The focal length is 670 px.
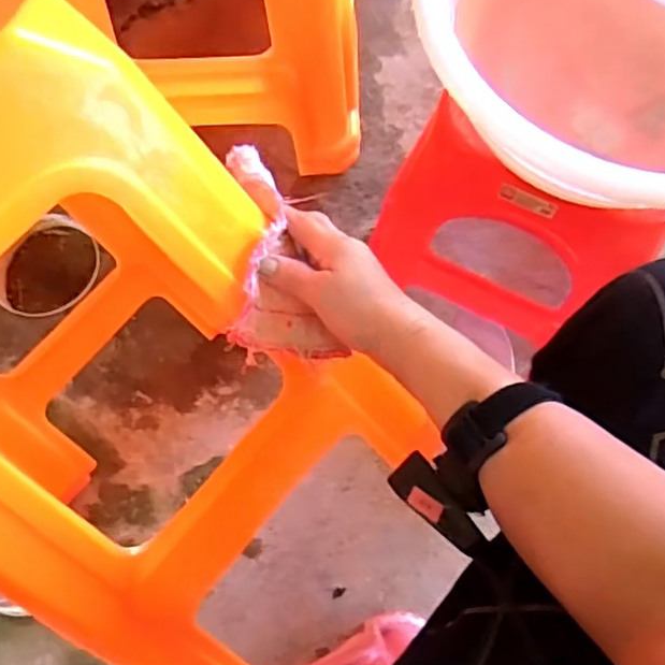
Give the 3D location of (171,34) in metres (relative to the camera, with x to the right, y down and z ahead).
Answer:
(-0.251, -0.459, 1.083)

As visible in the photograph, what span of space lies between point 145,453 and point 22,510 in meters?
0.44

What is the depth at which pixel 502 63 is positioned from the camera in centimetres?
66.6

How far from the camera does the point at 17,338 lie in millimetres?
896

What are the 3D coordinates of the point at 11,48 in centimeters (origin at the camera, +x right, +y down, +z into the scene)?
(-17.2, -15.0, 37.2)

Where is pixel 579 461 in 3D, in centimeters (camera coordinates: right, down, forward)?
(12.8, 6.8, 34.6)

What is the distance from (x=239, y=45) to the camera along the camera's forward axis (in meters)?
1.10

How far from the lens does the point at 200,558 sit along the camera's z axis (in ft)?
1.66

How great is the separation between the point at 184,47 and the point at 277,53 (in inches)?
14.46

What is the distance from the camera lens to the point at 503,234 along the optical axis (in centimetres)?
93.6

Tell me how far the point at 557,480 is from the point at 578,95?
423 mm

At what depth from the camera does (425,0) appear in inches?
21.88

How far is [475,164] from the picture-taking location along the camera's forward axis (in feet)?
2.22

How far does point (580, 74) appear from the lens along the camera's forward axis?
643mm

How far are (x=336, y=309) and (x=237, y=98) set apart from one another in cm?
47.2

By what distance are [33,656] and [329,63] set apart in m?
0.78

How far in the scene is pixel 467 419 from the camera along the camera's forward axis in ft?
1.29

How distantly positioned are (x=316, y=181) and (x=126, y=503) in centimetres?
51.8
